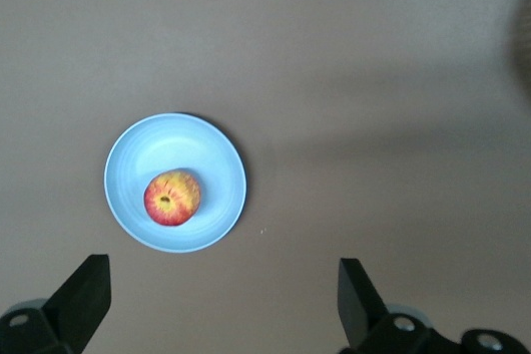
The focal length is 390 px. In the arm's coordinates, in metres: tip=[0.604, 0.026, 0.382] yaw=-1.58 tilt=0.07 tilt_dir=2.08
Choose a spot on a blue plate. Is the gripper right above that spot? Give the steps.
Blue plate: pixel (217, 149)
Where the gripper would land: (260, 143)
Offset right in the image ≈ -0.059 m
Offset up in the image ≈ -0.008 m
Image right, in the arm's axes = (cos(yaw), sin(yaw)) = (cos(-1.58), sin(-1.58)) = (-0.009, -1.000)
Image up, in the arm's axes = (-sin(yaw), cos(yaw)) = (1.000, -0.009)
Move = offset right * image right + offset up * image up = -0.059 * (-0.009, -1.000) + (-0.008) * (1.000, -0.009) = (-0.007, 0.059) m
New position = tip + move = (0.604, 0.026) + (-0.007, 0.059) = (0.597, 0.085) m
Distance to move = sqrt((-0.007)^2 + 0.059^2) = 0.059 m
Lined up (within 0.02 m)? 0.059 >= 0.02, so no
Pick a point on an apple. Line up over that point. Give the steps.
Apple: pixel (171, 196)
Where the gripper would land: (260, 143)
Offset right in the image ≈ -0.111 m
Offset up in the image ≈ -0.058 m
Image right, in the arm's axes = (cos(yaw), sin(yaw)) = (cos(-1.58), sin(-1.58)) = (-0.009, -1.000)
Image up, in the arm's axes = (-sin(yaw), cos(yaw)) = (1.000, -0.009)
Move = offset right * image right + offset up * image up = -0.111 * (-0.009, -1.000) + (-0.058) * (1.000, -0.009) = (-0.057, 0.112) m
New position = tip + move = (0.604, 0.026) + (-0.057, 0.112) = (0.547, 0.138) m
Distance to move = sqrt((-0.057)^2 + 0.112^2) = 0.126 m
Lined up before the move (within 0.02 m)? 0.126 >= 0.02, so no
